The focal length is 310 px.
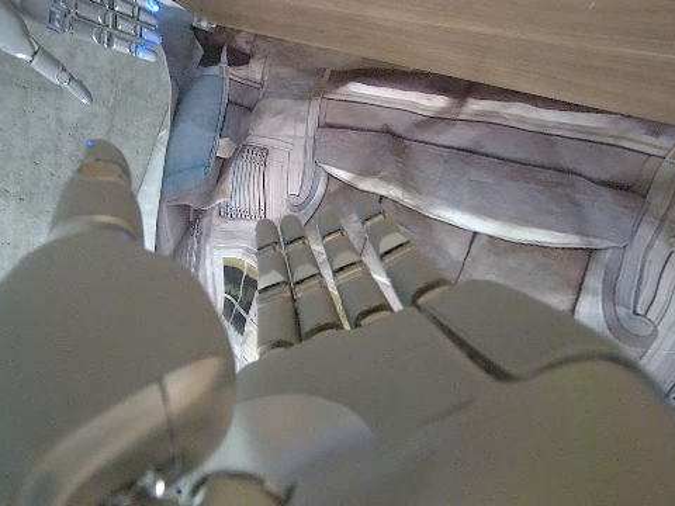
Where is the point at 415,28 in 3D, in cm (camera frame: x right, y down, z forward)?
(10.6, -29.2, 46.9)

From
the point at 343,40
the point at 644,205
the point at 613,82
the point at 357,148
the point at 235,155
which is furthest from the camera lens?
the point at 235,155

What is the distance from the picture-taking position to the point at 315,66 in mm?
708

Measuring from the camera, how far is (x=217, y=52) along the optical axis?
834mm

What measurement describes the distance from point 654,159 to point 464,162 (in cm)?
23.5

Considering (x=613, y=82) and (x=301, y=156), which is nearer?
(x=613, y=82)

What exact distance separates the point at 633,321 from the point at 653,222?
13.1cm

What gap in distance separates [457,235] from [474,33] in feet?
1.006

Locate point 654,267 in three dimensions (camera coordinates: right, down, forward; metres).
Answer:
(0.440, 0.020, 0.504)

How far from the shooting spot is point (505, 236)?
0.591m

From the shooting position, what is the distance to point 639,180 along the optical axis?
19.76 inches

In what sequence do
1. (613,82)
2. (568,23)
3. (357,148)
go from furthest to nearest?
(357,148)
(613,82)
(568,23)

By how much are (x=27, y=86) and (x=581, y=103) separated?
1.096 m

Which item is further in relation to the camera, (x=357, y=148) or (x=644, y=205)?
(x=357, y=148)

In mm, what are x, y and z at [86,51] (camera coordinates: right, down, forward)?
(-615, -454, 702)

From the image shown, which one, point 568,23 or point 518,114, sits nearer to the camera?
point 568,23

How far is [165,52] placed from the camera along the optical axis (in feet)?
2.666

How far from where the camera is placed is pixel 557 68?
439 mm

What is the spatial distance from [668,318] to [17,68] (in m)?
1.281

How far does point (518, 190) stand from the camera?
1.900ft

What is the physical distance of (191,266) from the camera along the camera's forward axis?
91.8 centimetres

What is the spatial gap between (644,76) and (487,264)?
29.6cm

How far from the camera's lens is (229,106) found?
2.783 feet
